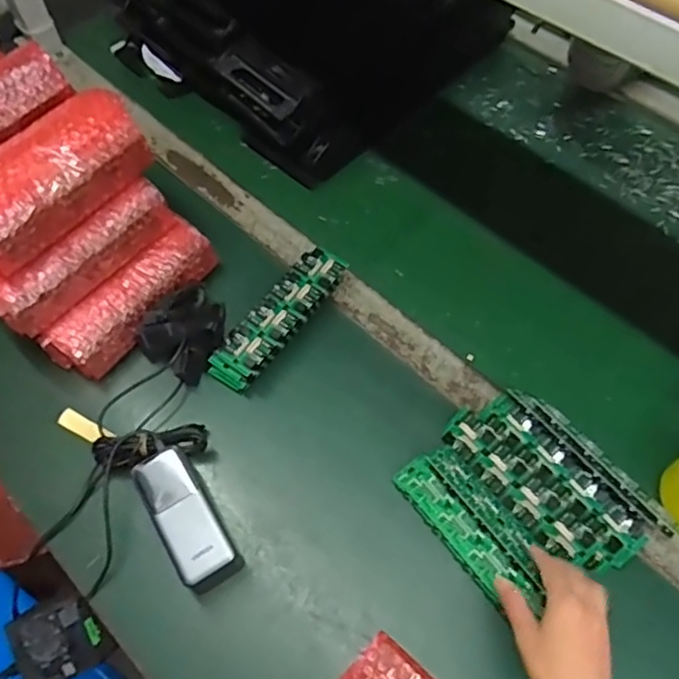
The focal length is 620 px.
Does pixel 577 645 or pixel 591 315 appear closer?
pixel 577 645

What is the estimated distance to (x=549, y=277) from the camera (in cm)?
77.1

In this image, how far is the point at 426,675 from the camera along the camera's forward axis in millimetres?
544

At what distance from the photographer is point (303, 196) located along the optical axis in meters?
0.845

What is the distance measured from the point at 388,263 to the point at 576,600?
43.7 cm

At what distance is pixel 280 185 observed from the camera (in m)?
0.858

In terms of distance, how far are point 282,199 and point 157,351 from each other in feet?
0.953

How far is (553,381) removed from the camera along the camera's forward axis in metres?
0.712

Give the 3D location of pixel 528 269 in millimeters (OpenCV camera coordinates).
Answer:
(236, -87, 778)

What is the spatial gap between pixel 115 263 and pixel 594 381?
0.555 m

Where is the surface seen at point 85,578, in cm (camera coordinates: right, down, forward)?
(-24.7, 23.3, 60.4)

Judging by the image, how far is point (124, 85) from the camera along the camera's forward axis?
1.000 meters

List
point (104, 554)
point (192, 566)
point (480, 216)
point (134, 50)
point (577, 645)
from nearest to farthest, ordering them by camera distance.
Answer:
point (577, 645) < point (192, 566) < point (104, 554) < point (480, 216) < point (134, 50)

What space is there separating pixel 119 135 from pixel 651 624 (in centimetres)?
70.3

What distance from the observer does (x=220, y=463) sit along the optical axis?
670 millimetres

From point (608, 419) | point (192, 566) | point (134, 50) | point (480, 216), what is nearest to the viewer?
point (192, 566)

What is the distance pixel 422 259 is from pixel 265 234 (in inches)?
8.08

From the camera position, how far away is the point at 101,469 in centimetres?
63.6

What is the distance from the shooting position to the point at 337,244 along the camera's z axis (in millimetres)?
795

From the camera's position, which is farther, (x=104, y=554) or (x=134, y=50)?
(x=134, y=50)

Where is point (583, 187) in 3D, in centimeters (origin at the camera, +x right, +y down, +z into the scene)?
(32.8, -20.4, 83.5)

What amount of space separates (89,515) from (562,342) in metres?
0.554

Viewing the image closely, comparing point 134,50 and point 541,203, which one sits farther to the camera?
point 134,50
